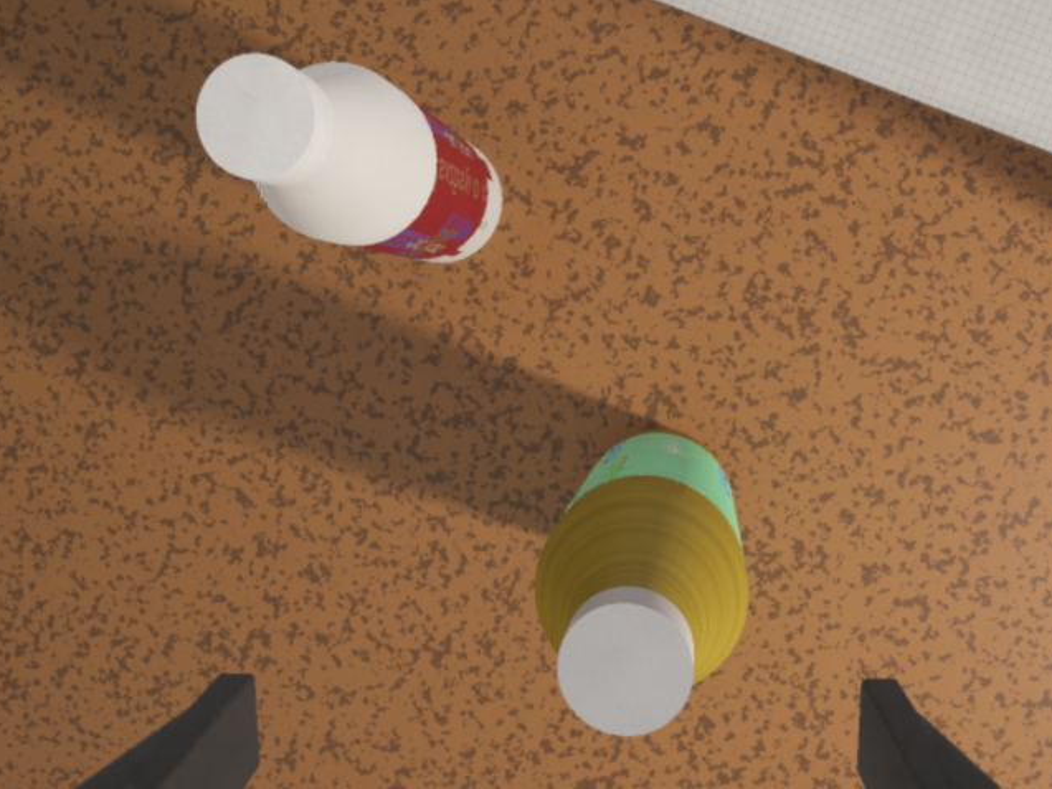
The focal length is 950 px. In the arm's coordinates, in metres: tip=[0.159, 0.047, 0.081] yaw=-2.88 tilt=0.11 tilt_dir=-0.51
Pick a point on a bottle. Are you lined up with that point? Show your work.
Bottle: at (646, 562)
Going straight down, the gripper lands at: (585, 641)
Error right in the picture: about 0.012 m
Error up in the picture: about 0.011 m
Picture right, in the arm's axes = (cos(yaw), sin(yaw)) = (cos(-2.88), sin(-2.88)) = (-0.966, -0.259)
Picture up, in the arm's axes = (-sin(yaw), cos(yaw)) = (0.259, -0.966)
Move = error right * picture right + error up * picture up = 0.012 * (-0.966, -0.259) + 0.011 * (0.259, -0.966) = (-0.009, -0.014) m
New position = tip + move = (0.159, 0.047) + (-0.009, -0.014) = (0.150, 0.033) m
Length of the move = sqrt((-0.009)^2 + (-0.014)^2) = 0.017 m
Lined up (within 0.02 m)? 0.017 < 0.02, so yes
